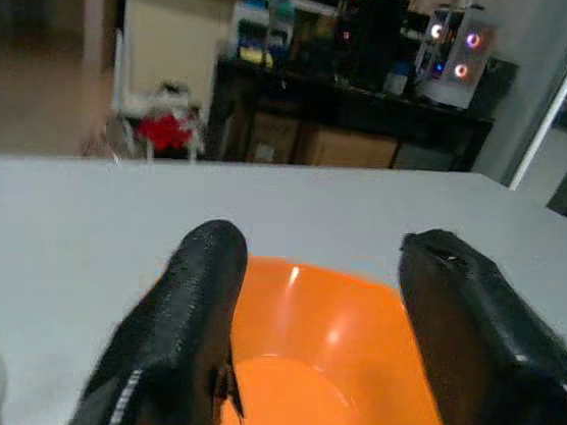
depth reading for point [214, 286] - 7.2 centimeters
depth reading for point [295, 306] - 29.1 centimeters
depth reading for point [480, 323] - 6.5 centimeters
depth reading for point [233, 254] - 8.8 centimeters
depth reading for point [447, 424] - 7.5 centimeters
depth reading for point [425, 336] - 8.5 centimeters
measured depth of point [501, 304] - 6.6 centimeters
